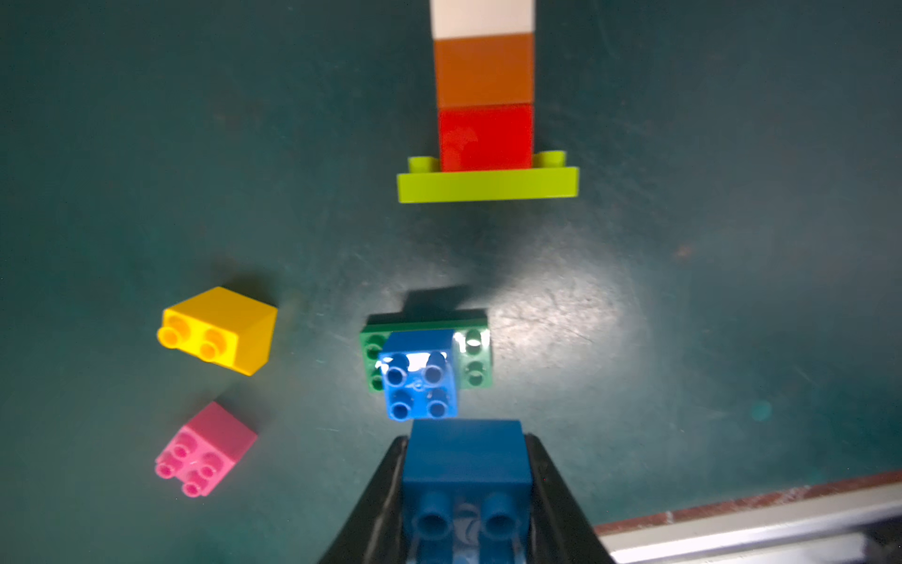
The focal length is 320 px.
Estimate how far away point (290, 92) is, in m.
0.140
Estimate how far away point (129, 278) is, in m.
0.168
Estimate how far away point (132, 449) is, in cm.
19.8
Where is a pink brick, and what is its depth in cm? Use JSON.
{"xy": [211, 443], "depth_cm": 16.9}
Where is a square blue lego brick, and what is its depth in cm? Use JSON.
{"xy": [415, 363], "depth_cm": 14.1}
